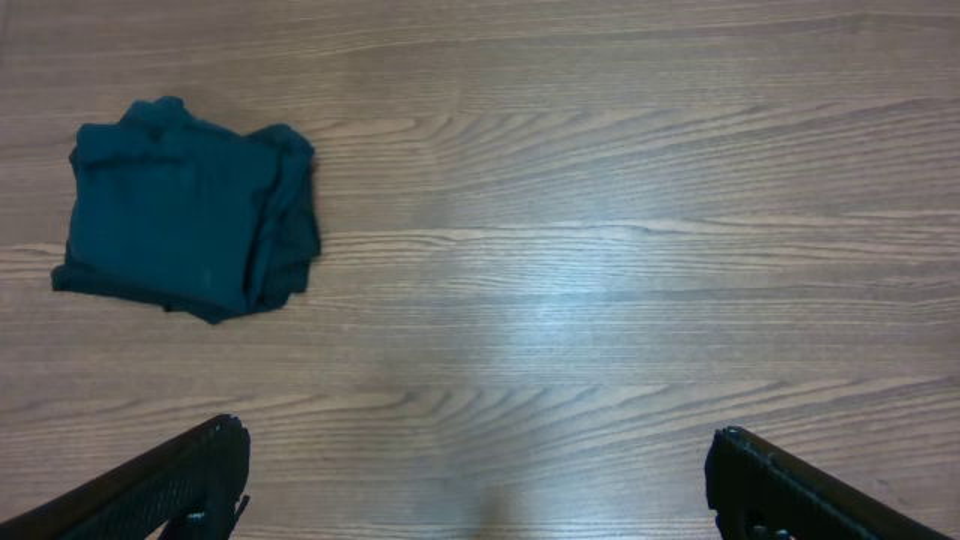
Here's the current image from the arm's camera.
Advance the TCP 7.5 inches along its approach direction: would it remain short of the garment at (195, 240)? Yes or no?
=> Yes.
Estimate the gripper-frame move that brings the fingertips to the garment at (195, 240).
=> The fingertips will meet the garment at (195, 240) after a gripper-frame move of 25.0 centimetres left, 9.1 centimetres down and 32.1 centimetres forward.
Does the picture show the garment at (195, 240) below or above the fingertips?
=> In the picture, the garment at (195, 240) is above the fingertips.
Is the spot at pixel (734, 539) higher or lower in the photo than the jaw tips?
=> In the photo, the spot at pixel (734, 539) appears lower than the jaw tips.
